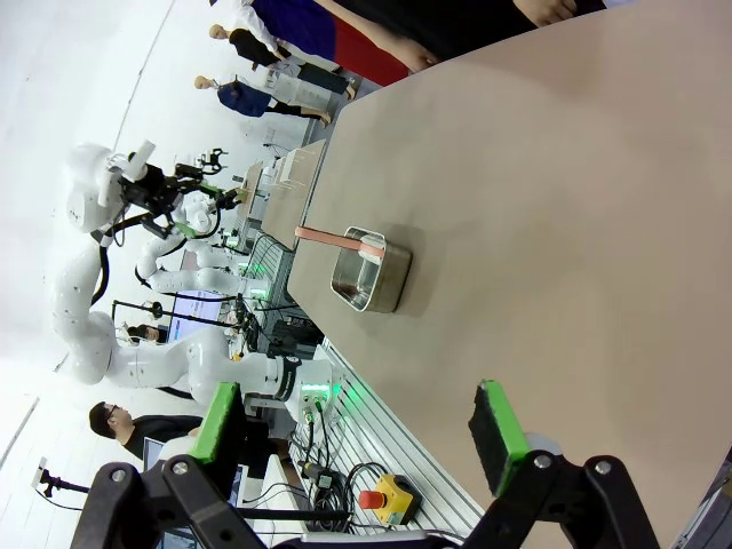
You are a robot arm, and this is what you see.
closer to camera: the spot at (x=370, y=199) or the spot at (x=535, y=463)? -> The spot at (x=535, y=463).
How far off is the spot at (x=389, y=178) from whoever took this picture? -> 794 mm.
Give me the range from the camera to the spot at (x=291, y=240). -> 2145 mm.
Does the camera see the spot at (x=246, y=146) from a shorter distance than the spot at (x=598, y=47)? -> Nope.
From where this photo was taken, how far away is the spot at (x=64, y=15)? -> 3113 mm.
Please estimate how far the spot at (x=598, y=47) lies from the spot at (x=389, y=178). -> 480 mm.
